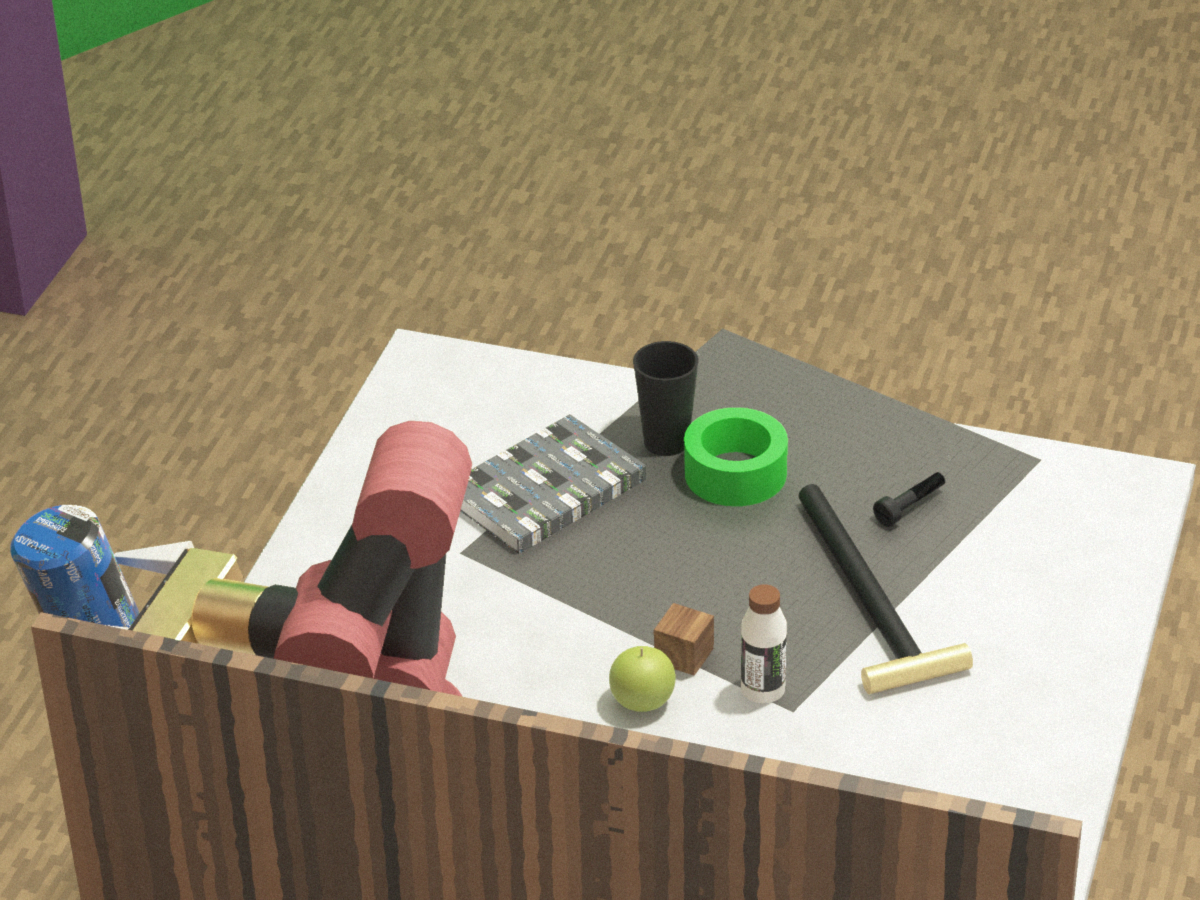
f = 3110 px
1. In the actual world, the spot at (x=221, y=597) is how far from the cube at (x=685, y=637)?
Roughly 48 cm.
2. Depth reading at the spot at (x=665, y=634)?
Estimated at 310 cm.
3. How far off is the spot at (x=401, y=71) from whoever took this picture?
Roughly 564 cm from the viewpoint.
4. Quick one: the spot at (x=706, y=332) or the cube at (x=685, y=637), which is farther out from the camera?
Farther: the spot at (x=706, y=332)
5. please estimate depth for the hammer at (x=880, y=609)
It's 316 cm away.
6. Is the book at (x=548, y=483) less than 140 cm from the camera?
No
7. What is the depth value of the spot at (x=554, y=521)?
Approximately 329 cm.
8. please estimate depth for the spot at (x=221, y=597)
Its depth is about 290 cm.
